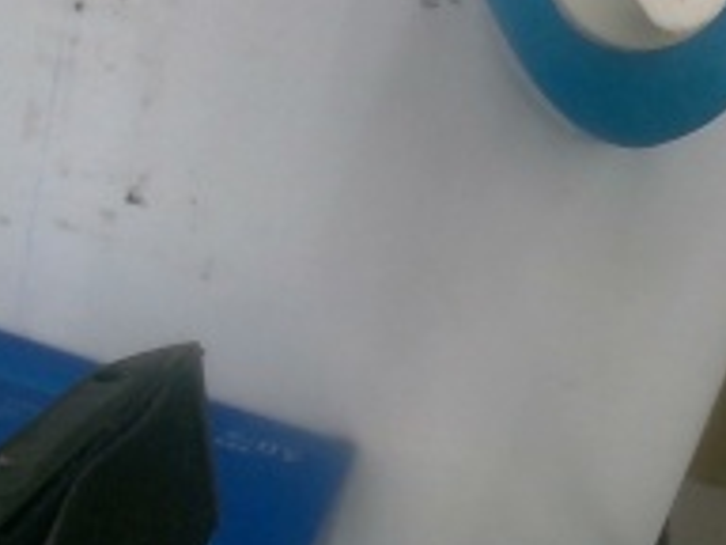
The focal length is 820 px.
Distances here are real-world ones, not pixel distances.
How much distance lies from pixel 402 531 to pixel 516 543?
0.052 meters

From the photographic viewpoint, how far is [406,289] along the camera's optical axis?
13.64 inches

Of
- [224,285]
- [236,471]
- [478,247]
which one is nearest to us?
[236,471]

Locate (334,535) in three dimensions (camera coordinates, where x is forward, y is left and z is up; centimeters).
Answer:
(37.4, 1.2, -12.0)

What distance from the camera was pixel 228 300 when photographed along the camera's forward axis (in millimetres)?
361

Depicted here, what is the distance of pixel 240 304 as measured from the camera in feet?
1.182

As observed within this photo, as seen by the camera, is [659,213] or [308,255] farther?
[308,255]

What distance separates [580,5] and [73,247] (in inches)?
11.10

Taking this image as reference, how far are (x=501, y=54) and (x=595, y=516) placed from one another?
0.663ft

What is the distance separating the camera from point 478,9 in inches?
12.62

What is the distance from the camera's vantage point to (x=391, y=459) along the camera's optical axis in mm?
362

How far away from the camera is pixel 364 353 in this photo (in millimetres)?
355

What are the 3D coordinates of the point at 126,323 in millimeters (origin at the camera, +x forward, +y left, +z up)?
(370, 100, -23)

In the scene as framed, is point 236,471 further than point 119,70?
No

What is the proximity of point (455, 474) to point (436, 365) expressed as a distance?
5.2 cm

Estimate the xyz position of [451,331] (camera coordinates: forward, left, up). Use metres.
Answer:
(0.346, -0.038, -0.025)

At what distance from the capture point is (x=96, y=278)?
36.9 cm

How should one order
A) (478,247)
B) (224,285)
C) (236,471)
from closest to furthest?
(236,471)
(478,247)
(224,285)

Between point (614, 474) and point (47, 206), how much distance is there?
0.268m

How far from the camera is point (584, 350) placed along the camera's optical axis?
1.109ft

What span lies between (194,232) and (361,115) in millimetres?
86

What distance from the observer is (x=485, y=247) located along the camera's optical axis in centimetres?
33.7

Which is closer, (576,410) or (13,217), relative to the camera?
(576,410)
